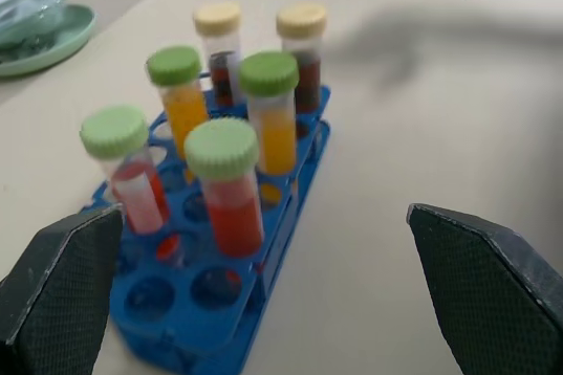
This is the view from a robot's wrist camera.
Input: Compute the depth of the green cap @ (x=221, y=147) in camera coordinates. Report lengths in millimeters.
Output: ~187 mm
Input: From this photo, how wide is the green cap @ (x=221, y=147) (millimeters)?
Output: ~33 mm
